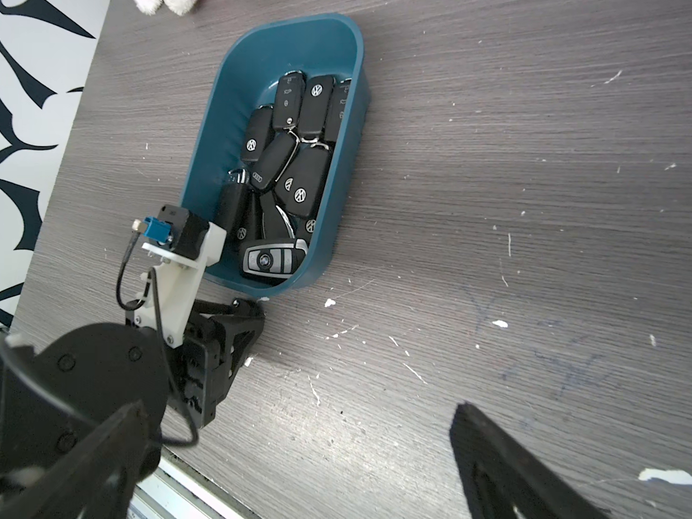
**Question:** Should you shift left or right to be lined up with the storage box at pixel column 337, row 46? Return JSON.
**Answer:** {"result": "right"}

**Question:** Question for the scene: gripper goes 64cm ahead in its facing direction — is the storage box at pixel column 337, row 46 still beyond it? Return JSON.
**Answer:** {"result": false}

